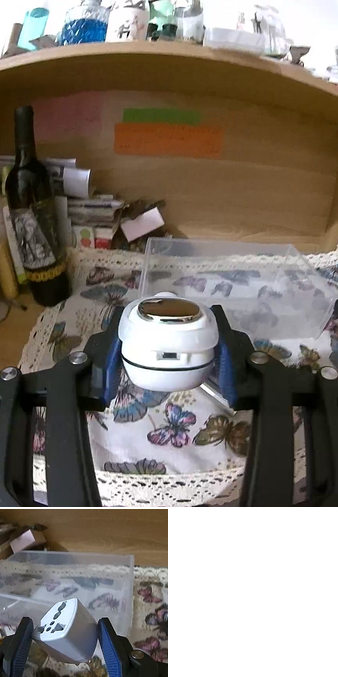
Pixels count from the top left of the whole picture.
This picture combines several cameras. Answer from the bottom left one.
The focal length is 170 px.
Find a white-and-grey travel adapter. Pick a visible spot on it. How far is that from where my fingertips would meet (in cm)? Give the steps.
Where the fingertips would meet: at (65, 628), depth ≈ 12.9 cm
White-and-grey travel adapter: at (68, 631), depth ≈ 9.3 cm
Ahead = object depth − fingertip depth = 9.3 − 12.9 = -3.6 cm
Right of the fingertips ≈ 0.1 cm
Down from the fingertips ≈ -0.8 cm
Distance = √(ahead² + right² + down²) = √((-3.6)² + 0.1² + (-0.8)²) = 3.7 cm
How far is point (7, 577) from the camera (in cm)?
36.6
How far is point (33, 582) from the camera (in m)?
0.40
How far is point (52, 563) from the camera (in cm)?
39.5
